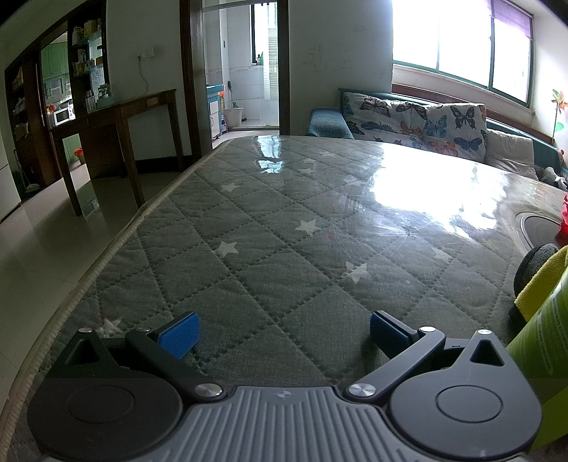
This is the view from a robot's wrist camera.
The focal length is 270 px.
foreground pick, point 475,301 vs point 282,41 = point 475,301
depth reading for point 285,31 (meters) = 1.38
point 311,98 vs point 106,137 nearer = point 311,98
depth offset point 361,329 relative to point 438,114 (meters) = -1.23
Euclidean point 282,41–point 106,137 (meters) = 1.81
